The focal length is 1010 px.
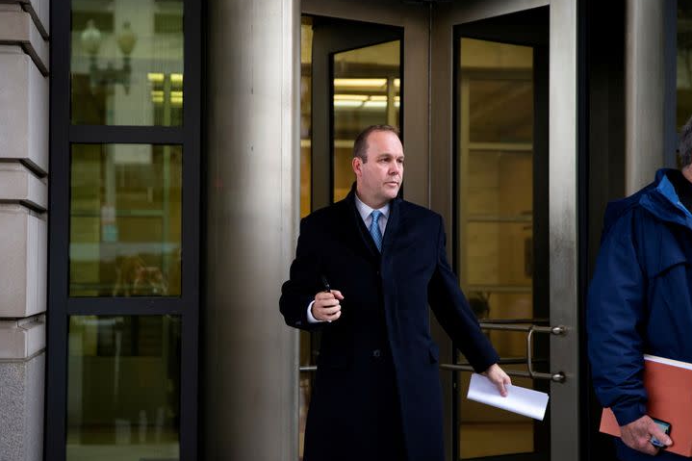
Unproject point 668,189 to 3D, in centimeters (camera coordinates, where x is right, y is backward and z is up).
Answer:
(101, -315, 13)

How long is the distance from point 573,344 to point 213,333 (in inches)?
73.5

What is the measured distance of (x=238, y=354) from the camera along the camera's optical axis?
199 inches

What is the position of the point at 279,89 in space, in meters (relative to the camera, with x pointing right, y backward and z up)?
(-0.33, -4.96, 0.70)

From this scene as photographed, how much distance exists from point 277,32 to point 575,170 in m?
1.69

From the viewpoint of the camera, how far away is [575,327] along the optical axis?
5187 millimetres

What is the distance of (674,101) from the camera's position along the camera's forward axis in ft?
17.9

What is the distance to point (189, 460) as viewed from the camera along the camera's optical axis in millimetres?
5246

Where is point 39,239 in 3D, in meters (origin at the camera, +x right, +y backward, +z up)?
(-1.52, -4.97, -0.04)

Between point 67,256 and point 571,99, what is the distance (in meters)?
2.74

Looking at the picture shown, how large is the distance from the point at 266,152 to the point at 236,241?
48 cm

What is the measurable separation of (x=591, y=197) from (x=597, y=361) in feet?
7.86

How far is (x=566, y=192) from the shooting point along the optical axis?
526cm

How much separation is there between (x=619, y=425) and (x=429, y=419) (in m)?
0.74

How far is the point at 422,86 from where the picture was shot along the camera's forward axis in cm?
572

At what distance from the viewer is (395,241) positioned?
12.1 ft

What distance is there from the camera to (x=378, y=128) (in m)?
3.75

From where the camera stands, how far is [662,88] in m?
5.20
